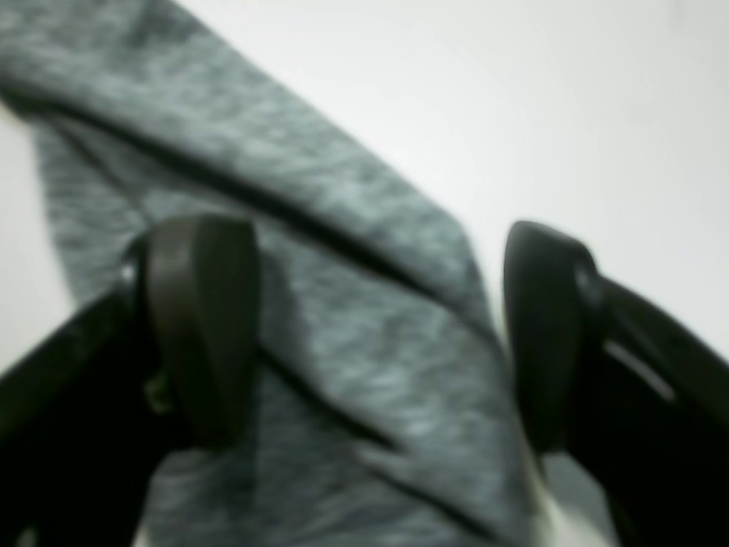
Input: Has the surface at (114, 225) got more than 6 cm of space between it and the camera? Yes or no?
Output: Yes
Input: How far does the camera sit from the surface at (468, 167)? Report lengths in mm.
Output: 131 mm
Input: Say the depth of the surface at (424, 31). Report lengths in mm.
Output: 144 mm
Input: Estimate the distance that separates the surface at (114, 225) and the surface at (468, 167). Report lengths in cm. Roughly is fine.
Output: 8 cm
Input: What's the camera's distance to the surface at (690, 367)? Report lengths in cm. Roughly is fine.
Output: 7 cm
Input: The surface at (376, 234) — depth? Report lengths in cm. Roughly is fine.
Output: 11 cm
